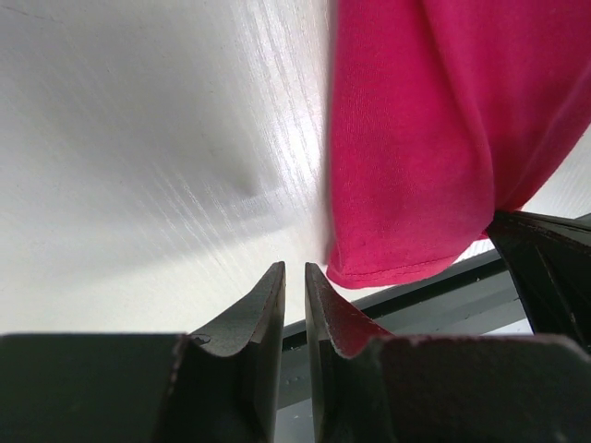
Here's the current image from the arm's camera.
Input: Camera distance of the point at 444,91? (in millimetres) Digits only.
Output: 126
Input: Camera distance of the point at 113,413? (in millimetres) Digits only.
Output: 29
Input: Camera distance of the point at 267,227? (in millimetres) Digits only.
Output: 172
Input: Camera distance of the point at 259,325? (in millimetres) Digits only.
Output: 84
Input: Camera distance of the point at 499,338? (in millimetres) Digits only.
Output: 33
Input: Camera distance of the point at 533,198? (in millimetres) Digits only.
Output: 208
